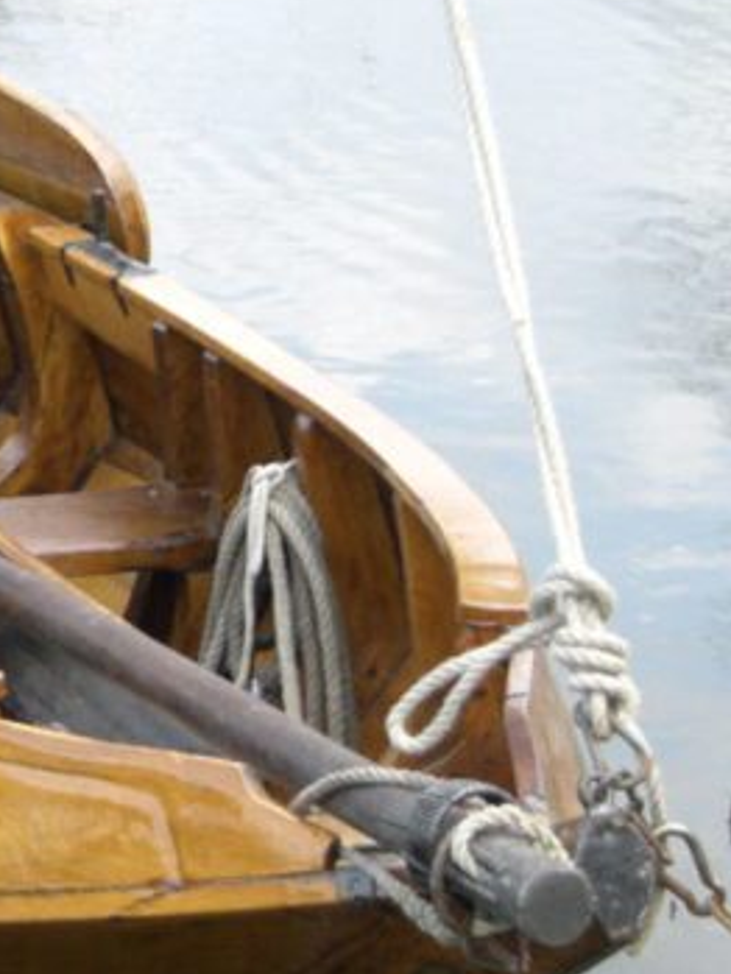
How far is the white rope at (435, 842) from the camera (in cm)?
652.7
